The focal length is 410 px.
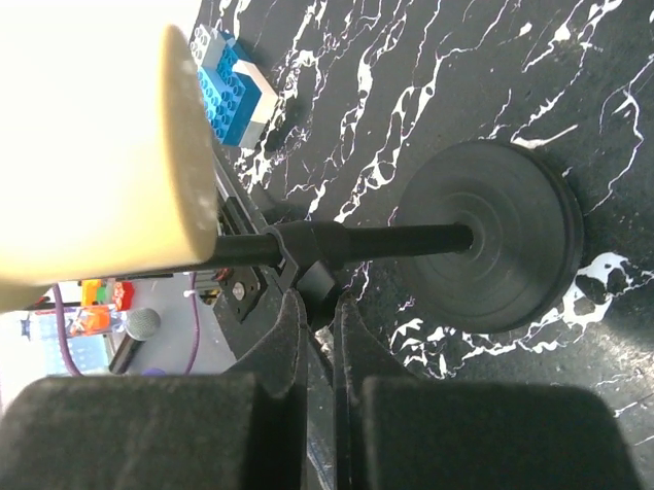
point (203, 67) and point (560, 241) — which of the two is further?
point (203, 67)

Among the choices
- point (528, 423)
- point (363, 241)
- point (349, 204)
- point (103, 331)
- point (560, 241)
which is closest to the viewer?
point (528, 423)

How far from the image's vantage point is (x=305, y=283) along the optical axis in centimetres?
14.2

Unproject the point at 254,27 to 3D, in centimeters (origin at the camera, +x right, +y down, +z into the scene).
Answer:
(-7.6, -23.0, 42.7)

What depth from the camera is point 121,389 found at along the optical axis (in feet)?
0.109

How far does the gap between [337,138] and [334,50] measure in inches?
2.91

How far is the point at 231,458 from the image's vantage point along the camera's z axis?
0.030m

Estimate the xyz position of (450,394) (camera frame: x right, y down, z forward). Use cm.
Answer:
(1.0, 1.2, 3.3)

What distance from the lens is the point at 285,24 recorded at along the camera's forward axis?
388 mm

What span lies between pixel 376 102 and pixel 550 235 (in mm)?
170

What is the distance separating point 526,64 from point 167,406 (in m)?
0.259

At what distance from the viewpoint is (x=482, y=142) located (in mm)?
221

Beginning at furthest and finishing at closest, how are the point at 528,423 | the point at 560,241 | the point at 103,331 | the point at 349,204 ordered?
the point at 103,331 > the point at 349,204 > the point at 560,241 > the point at 528,423

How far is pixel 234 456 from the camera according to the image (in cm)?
3.1

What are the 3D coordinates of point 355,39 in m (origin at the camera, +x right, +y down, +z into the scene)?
(0.023, -0.164, 0.322)

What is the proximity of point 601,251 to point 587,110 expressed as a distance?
2.86 inches

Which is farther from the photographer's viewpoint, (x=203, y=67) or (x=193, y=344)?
(x=193, y=344)

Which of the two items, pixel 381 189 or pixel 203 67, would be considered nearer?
pixel 381 189

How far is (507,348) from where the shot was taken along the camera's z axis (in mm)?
238

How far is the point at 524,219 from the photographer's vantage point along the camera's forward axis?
7.99 inches

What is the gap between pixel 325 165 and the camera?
0.351 m

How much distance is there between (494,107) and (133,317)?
22.87 inches

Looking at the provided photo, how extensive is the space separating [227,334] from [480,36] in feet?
1.301
